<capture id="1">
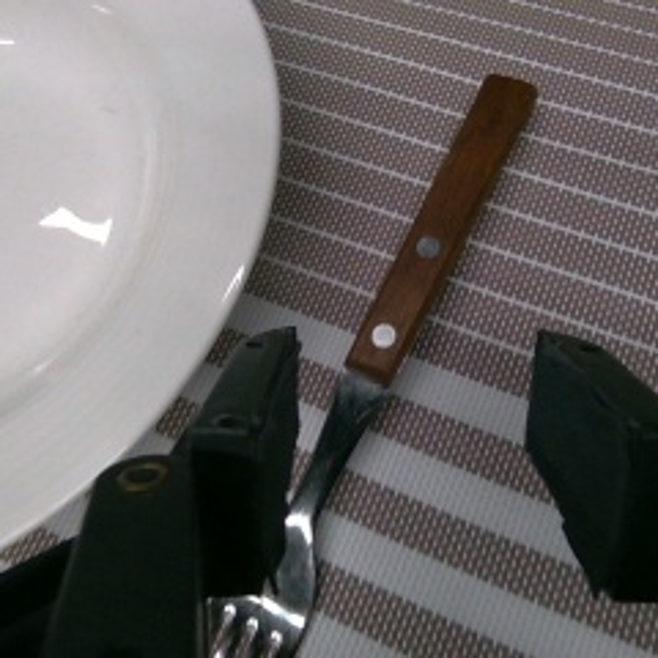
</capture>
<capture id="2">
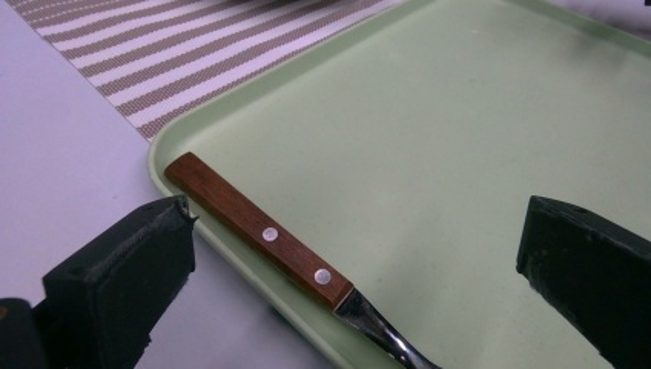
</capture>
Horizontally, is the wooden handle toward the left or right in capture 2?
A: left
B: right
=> A
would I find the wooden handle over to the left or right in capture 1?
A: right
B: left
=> A
